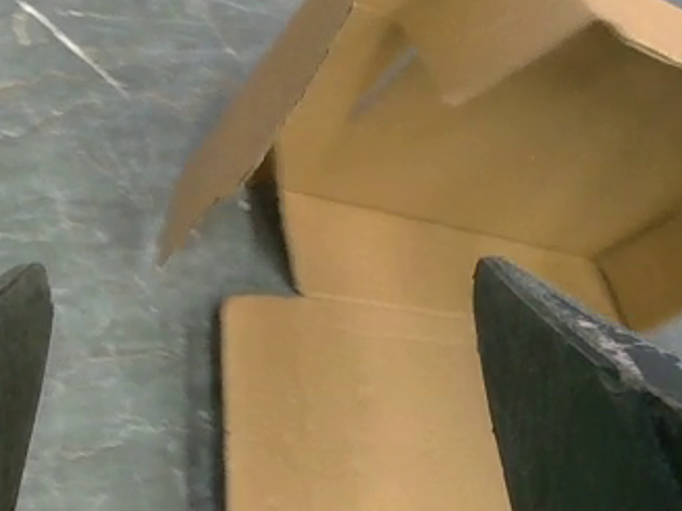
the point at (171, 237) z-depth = 37 cm
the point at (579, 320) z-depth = 12 cm
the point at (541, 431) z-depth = 12 cm
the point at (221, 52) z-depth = 44 cm
